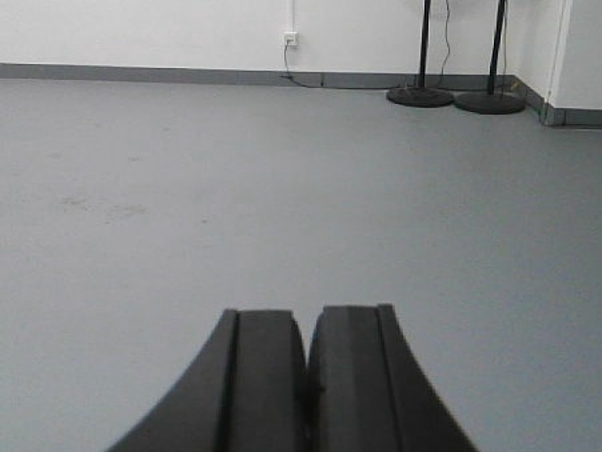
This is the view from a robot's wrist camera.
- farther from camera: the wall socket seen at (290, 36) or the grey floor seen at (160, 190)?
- The wall socket.
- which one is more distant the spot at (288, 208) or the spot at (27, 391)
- The spot at (288, 208).
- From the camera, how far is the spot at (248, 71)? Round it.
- Approx. 4.0 m.
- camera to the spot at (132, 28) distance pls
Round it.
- Approx. 4.0 m.
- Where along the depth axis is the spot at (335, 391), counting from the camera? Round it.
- Approx. 0.1 m.
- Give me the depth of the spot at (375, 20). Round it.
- Approx. 3.9 m.
